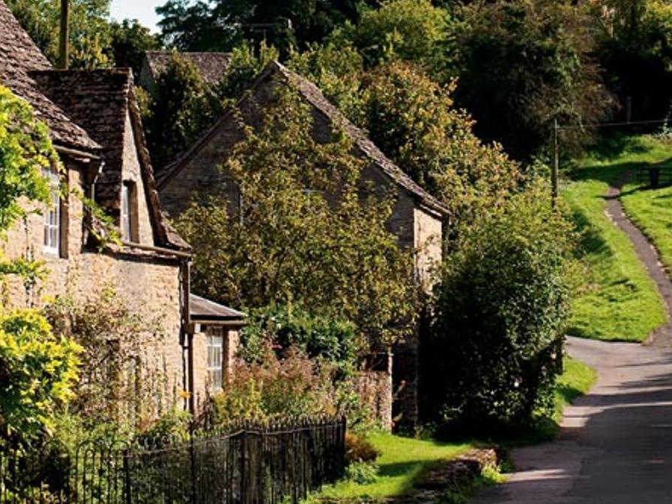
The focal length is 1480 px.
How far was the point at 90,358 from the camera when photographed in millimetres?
21622

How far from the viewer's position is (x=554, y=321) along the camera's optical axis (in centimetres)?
4191

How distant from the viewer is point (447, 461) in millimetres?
30862

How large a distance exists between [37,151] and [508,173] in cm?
3679

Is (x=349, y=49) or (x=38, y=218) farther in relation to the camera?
(x=349, y=49)

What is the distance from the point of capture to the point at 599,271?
72.2 metres

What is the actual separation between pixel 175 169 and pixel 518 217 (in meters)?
9.70

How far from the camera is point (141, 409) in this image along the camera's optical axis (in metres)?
23.9

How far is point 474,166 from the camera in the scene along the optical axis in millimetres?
51225

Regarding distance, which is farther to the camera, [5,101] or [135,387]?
[135,387]

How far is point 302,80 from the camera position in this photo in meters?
43.2

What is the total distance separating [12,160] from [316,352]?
55.4ft

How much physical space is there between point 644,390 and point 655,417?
6.77m

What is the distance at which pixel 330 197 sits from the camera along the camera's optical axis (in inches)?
1596

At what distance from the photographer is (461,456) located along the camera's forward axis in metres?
32.5

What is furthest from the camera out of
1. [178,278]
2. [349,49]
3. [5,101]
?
[349,49]

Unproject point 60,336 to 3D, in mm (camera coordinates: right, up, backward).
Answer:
(-3852, -1178, -20569)

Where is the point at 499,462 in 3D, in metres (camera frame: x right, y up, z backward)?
(3.74, -4.81, -33.88)

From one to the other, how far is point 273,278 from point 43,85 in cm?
1207

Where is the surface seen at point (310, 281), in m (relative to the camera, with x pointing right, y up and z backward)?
(-0.62, -0.72, -35.65)

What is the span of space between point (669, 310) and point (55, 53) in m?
30.7

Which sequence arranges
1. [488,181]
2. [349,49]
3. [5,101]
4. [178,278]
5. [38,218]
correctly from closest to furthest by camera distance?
[5,101] → [38,218] → [178,278] → [488,181] → [349,49]
